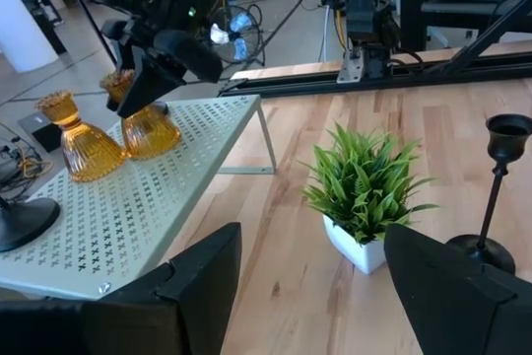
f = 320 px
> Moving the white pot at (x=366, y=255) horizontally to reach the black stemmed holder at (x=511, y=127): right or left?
right
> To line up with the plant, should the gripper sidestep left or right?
right
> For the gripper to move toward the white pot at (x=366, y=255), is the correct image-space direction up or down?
down
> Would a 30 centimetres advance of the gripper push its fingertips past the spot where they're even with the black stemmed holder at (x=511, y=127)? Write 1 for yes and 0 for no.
1
